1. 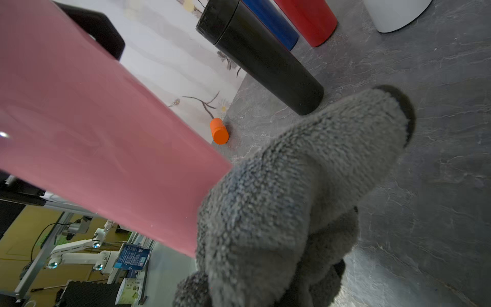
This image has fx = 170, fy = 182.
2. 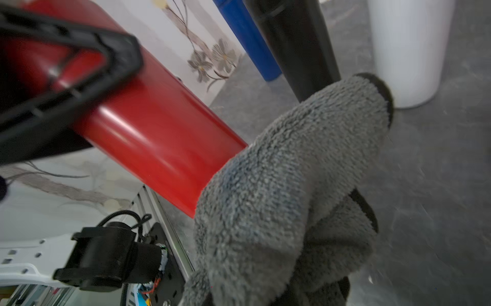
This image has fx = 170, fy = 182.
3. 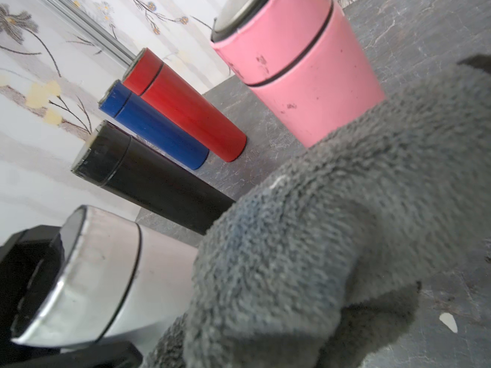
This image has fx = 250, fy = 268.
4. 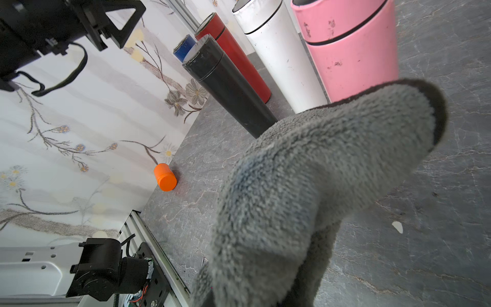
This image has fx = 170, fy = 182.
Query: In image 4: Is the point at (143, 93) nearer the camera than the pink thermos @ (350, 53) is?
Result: No
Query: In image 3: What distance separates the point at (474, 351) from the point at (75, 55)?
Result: Roughly 36.2in
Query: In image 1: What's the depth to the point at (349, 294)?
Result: Roughly 6.9in
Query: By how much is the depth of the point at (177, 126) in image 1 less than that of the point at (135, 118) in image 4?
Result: 21.5in
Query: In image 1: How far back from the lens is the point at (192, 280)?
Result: Roughly 2.6in
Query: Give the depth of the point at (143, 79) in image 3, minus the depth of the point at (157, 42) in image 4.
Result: -12.2in
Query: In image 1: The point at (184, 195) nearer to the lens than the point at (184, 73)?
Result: Yes
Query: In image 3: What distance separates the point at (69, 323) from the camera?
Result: Roughly 4.4in
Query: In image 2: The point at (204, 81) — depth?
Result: Roughly 25.4in
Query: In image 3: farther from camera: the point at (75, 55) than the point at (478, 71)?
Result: Yes
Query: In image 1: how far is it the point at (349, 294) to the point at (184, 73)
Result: Roughly 28.4in
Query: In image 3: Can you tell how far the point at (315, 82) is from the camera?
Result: Roughly 4.9in
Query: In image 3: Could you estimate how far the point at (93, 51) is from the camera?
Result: Roughly 28.4in
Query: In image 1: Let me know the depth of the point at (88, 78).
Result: Roughly 2.9in
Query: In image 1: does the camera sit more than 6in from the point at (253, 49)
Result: Yes
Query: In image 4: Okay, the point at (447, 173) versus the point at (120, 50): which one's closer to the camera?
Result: The point at (447, 173)
